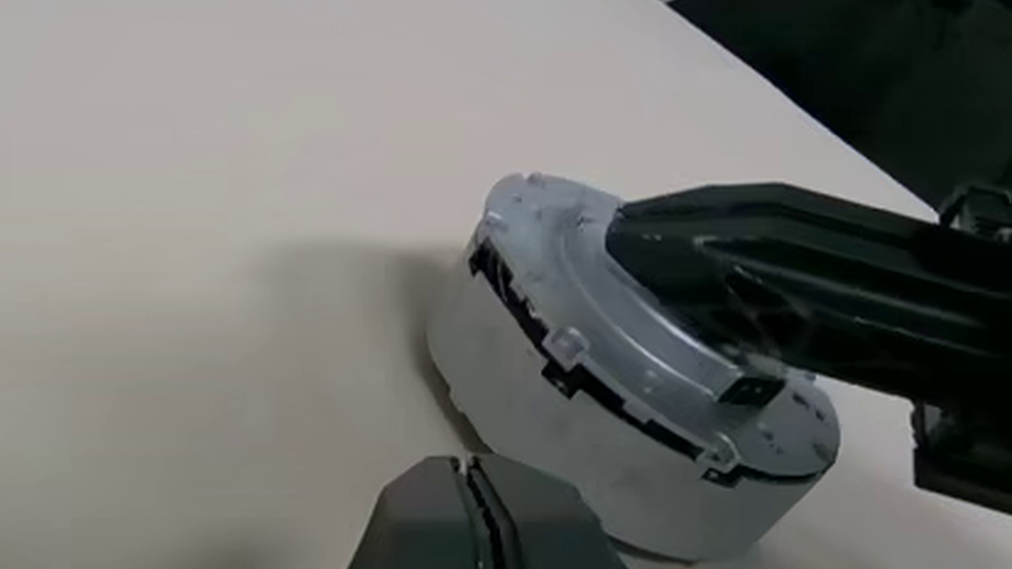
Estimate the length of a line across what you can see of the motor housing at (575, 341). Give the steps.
Actual size ≈ 9.0 cm
Edges: (469, 242), (771, 525)
Size in the image = √((771 − 469)² + (525 − 242)²) = 414 px
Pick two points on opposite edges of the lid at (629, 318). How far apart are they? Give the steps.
Actual size ≈ 8.9 cm
Edges: (494, 190), (796, 477)
Size in the image = √((796 − 494)² + (477 − 190)²) = 417 px
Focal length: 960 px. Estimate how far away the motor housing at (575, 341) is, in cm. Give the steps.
Depth = focal length × actual size ÷ size in the image = 960 × 9.0 ÷ 414 = 20.9 cm
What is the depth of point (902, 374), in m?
0.172
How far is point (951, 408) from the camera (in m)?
0.174
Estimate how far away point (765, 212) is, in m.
0.176
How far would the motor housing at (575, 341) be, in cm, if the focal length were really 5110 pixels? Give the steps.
Depth = focal length × actual size ÷ size in the image = 5110 × 9.0 ÷ 414 = 111.1 cm
